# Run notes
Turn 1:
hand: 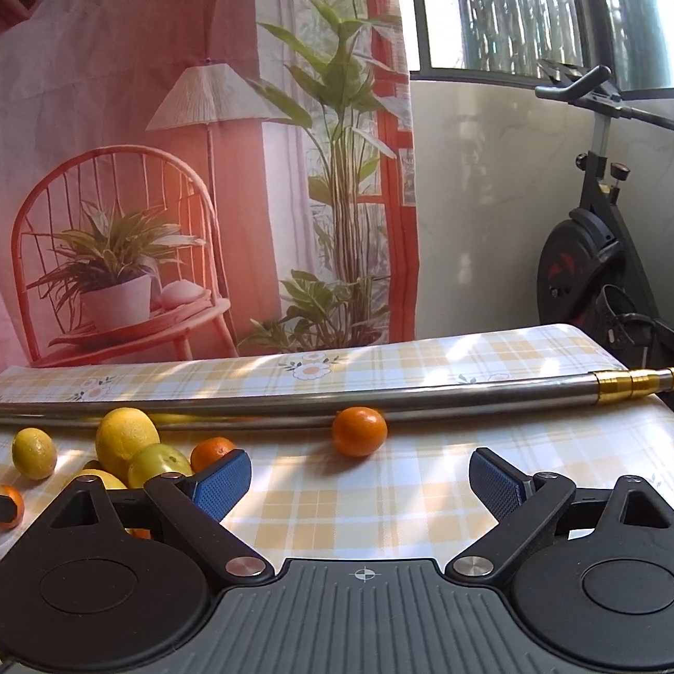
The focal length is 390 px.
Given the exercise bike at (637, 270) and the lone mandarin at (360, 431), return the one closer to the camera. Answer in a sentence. Comparing the exercise bike at (637, 270) with the lone mandarin at (360, 431), the nearer to the camera is the lone mandarin.
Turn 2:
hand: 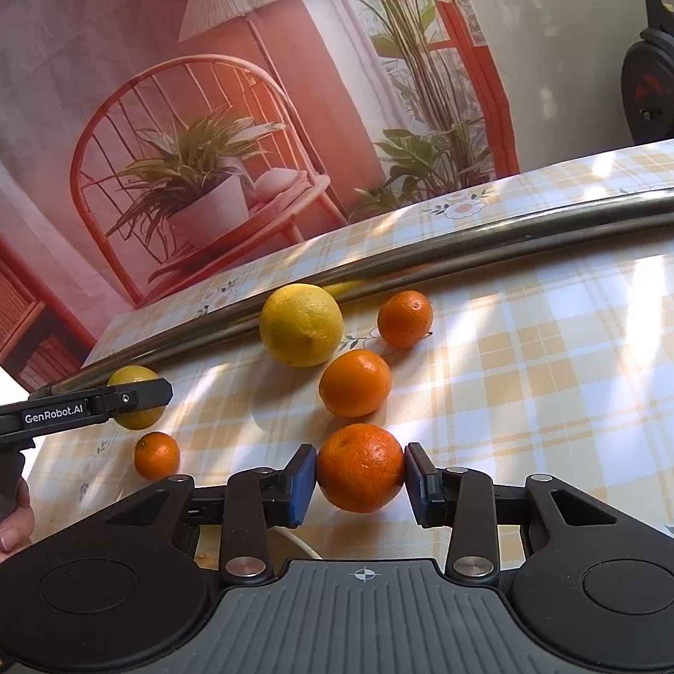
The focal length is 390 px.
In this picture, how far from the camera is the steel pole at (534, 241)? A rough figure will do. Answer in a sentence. From the viewpoint of this photo, the steel pole at (534, 241) is 0.23 m away.
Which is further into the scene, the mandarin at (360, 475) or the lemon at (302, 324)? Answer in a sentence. For the mandarin at (360, 475) versus the lemon at (302, 324), the deeper object is the lemon.
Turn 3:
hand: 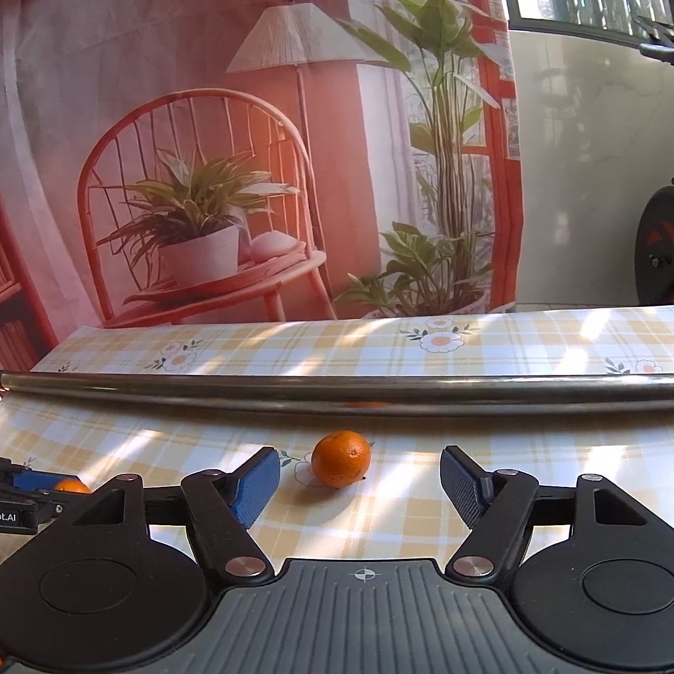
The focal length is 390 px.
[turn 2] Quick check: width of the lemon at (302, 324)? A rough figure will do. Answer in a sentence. A gripper closing on the lemon at (302, 324) needs an opening of about 0.05 m.
